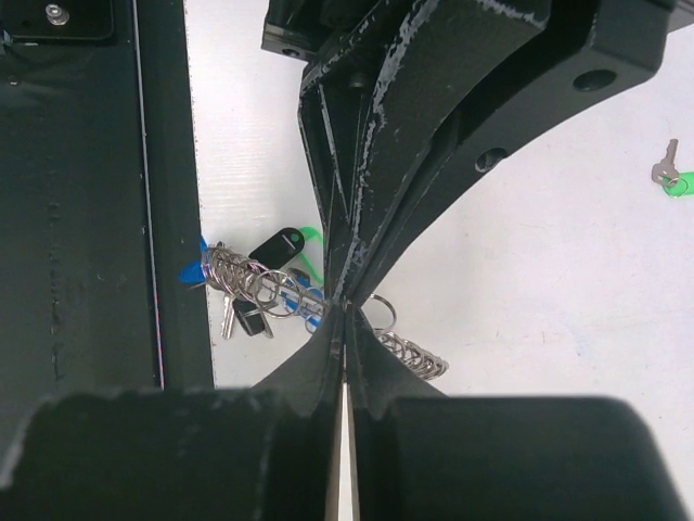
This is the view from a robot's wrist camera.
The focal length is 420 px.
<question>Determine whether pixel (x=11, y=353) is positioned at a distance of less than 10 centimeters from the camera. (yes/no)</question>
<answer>no</answer>
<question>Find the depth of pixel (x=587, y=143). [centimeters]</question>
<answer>38.8 centimeters or so.</answer>
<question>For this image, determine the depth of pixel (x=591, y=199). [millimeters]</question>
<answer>That's 382 millimeters.</answer>
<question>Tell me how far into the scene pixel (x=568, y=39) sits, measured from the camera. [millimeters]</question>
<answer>80 millimeters.</answer>
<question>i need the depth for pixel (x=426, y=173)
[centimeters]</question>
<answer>About 12.2 centimeters.</answer>
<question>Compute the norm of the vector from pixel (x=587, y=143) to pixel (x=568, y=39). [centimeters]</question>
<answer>It comes to 36.3 centimeters.</answer>
